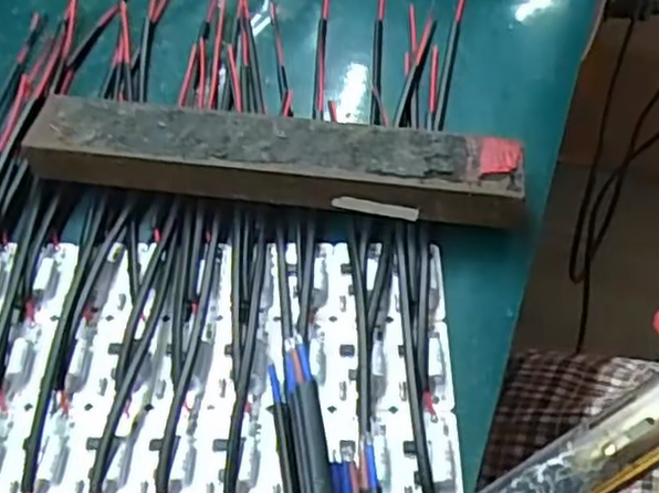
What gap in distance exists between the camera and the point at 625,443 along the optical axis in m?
0.162

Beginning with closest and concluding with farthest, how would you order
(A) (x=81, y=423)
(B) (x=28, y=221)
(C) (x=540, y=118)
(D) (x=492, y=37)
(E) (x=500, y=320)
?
(A) (x=81, y=423) < (E) (x=500, y=320) < (B) (x=28, y=221) < (C) (x=540, y=118) < (D) (x=492, y=37)

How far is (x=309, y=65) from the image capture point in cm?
35.7

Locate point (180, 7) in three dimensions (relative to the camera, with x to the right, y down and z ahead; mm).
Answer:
(-77, -124, 394)

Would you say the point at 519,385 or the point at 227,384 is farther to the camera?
the point at 519,385

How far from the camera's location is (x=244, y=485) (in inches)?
8.84

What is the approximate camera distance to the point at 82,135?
0.968 feet

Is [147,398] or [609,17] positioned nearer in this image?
[147,398]

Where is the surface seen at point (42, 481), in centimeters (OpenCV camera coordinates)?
(-8.6, 7.0, 22.5)

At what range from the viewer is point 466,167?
28.1 cm

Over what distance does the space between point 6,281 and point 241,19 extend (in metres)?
0.181

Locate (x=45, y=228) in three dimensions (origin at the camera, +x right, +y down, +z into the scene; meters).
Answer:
(-0.111, -0.007, 0.296)

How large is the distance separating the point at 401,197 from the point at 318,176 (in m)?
0.032

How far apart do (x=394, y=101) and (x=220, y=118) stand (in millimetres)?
84

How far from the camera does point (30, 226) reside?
0.294 m

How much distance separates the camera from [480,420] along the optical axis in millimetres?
242

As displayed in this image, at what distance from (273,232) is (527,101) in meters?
0.133

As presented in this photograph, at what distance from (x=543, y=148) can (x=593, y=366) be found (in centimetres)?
13.1

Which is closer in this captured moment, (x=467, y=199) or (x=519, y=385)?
(x=467, y=199)

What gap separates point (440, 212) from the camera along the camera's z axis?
0.284 m

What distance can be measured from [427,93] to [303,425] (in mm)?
214

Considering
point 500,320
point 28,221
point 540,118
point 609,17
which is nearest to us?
point 500,320

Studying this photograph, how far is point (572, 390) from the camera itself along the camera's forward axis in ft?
1.201
